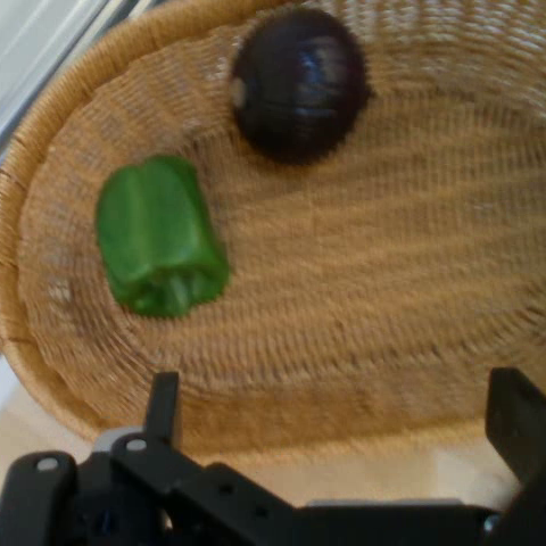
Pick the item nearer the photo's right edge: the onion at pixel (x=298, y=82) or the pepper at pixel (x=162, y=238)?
The onion
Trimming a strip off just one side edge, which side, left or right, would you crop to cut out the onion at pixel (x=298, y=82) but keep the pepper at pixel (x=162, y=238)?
Right
